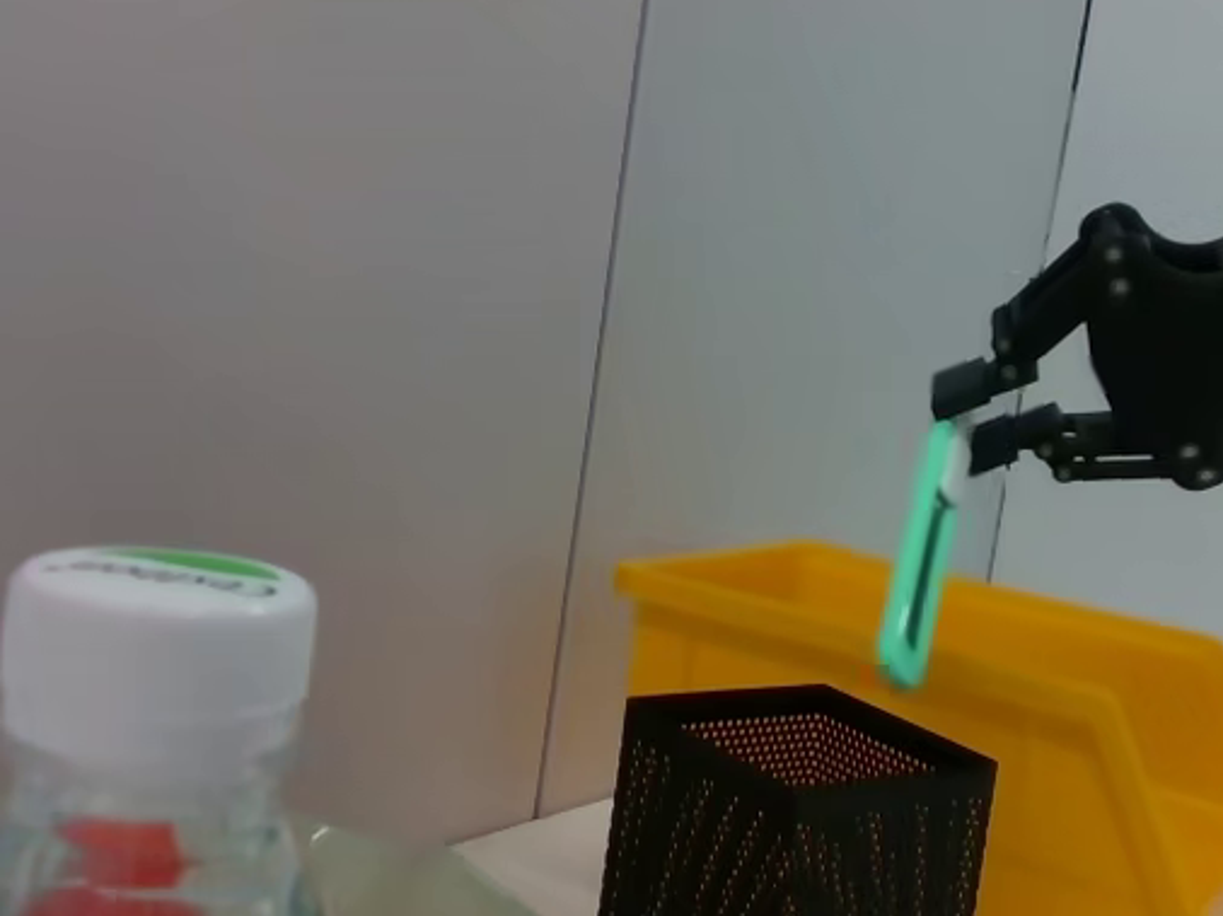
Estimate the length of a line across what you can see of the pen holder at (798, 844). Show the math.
Physical size ≈ 9.6 cm
Edges: (608, 854), (973, 902)
Size in pixels = √((973 − 608)² + (902 − 854)²) = 368 px
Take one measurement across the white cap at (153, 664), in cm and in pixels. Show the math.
Physical size ≈ 2.6 cm
Edges: (142, 776), (166, 552)
Size in pixels = √((166 − 142)² + (776 − 552)²) = 225 px
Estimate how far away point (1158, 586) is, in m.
0.886
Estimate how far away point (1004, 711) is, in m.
0.456
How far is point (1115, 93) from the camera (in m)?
0.888
